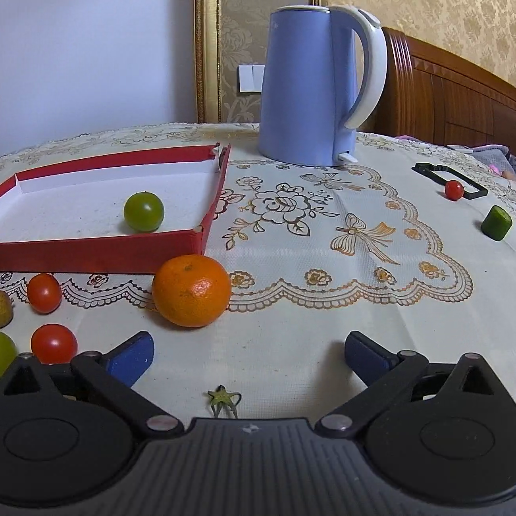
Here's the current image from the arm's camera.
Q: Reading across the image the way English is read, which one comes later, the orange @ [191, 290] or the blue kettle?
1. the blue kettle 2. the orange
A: 1
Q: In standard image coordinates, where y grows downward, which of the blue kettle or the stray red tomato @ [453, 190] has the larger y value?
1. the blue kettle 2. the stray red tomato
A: 2
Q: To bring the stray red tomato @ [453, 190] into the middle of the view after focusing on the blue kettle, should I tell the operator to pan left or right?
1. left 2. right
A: 2
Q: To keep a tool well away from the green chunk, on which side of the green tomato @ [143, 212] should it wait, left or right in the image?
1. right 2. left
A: 2
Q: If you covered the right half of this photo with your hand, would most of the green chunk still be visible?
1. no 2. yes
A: 1
